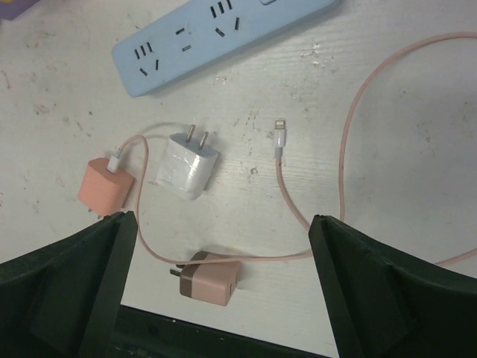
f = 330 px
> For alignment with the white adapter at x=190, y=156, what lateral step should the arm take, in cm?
Left: 2.8 centimetres.
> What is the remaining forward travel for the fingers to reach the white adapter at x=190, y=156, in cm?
Approximately 10.1 centimetres.
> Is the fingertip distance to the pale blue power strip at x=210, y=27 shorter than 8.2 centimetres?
No.
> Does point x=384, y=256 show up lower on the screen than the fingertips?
Yes.
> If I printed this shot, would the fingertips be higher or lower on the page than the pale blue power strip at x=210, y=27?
Lower.
